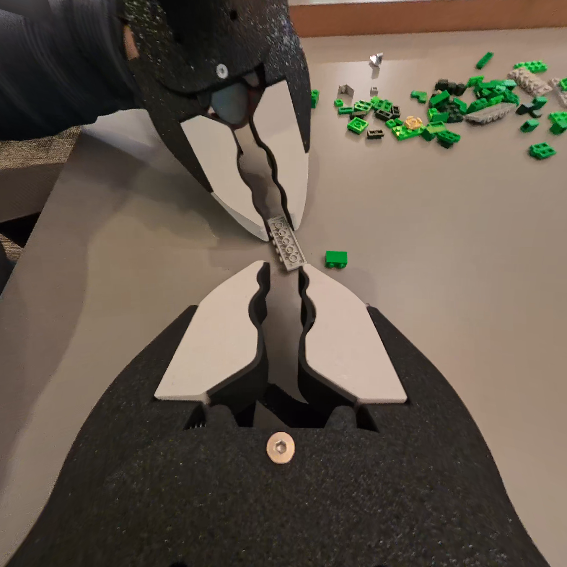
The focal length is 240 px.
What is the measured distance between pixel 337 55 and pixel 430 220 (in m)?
0.27

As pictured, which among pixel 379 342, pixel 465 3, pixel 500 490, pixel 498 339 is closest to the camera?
pixel 500 490

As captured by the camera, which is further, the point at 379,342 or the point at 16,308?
the point at 16,308

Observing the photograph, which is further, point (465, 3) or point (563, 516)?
point (465, 3)

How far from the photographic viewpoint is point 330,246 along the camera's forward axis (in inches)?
7.67

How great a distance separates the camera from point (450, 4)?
304 mm

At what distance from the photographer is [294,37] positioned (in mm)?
130

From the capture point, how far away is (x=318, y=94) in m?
0.26

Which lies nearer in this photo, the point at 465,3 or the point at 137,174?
the point at 137,174

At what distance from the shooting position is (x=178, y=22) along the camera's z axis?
0.12 m

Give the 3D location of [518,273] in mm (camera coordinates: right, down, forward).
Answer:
(179, -8, 182)

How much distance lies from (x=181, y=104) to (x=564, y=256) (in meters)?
0.29

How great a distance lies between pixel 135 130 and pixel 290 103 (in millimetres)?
207

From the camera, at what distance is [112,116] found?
0.27 m

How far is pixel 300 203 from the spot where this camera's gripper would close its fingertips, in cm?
6.2

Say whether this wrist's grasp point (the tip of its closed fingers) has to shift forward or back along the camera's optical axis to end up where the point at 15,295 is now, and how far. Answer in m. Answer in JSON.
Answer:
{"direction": "forward", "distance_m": 0.038}

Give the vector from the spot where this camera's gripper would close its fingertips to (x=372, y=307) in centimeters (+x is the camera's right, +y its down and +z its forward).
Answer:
(3.5, 1.9, -5.0)

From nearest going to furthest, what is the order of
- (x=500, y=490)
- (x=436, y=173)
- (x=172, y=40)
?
1. (x=500, y=490)
2. (x=172, y=40)
3. (x=436, y=173)

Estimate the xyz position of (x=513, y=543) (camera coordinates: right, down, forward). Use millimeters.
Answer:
(40, 45, 41)

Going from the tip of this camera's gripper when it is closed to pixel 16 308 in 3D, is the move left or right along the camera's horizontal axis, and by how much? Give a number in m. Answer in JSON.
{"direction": "left", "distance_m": 0.198}

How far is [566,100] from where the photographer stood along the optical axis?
25.7 cm

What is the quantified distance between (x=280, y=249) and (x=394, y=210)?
0.355 feet

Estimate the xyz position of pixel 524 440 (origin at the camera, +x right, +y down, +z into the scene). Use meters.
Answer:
(0.141, 0.092, 0.139)

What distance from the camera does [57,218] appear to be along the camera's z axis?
21.0 centimetres

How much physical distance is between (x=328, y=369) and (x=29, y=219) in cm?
41.2

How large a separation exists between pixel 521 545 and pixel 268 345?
0.13 meters

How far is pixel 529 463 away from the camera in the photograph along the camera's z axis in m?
0.13
